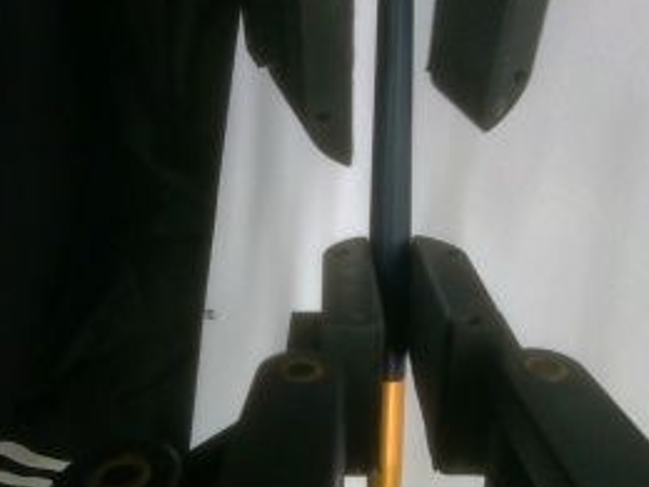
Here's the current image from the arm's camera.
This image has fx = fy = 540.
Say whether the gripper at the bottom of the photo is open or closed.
Closed around a thin rod
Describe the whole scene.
Dark gripper jaws at the bottom of the view hold a thin upright rod that is dark blue-grey along most of its length and orange-yellow at its lower end. Two more dark, pointed parts come down from the top on either side of the rod. Behind them is a plain pale surface, with a large dark area that looks like fabric on the left and white stripes in the lower left corner.
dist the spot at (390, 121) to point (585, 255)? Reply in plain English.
Point (585, 255) lies at a distance from the spot at (390, 121) of about 125 mm.
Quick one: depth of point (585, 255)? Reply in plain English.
The distance from the camera to point (585, 255) is 181 mm.
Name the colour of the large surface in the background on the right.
White or light grey
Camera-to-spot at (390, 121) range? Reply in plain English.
From the look of it, the spot at (390, 121) is 86 mm from the camera.
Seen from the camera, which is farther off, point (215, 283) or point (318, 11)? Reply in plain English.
When point (215, 283) and point (318, 11) are compared by camera distance, the farther is point (215, 283).
